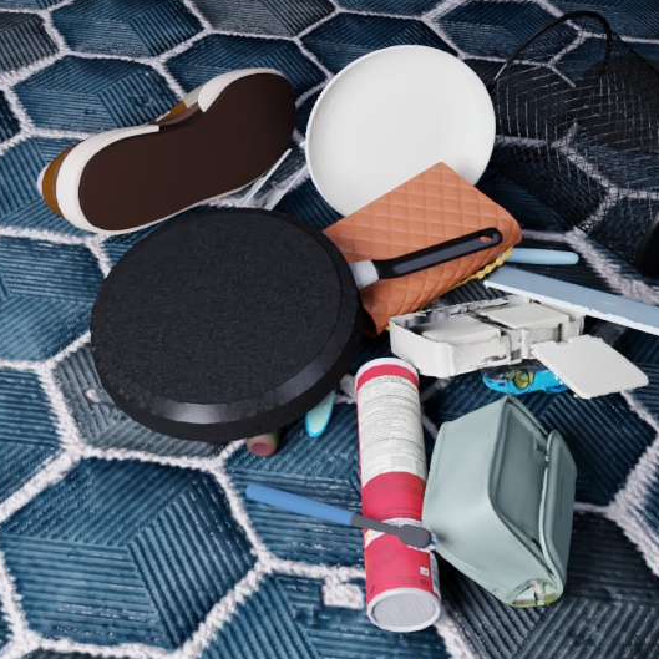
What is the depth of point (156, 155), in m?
1.069
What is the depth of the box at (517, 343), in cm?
90.9
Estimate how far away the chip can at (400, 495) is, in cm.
84.6
